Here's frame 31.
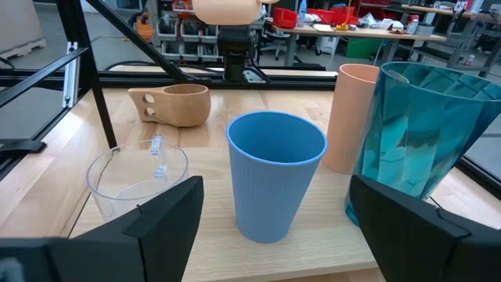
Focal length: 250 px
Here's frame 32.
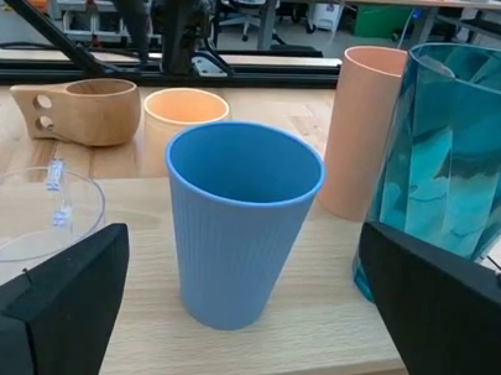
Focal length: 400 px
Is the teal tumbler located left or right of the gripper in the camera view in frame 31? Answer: right
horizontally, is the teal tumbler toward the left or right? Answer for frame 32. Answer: right
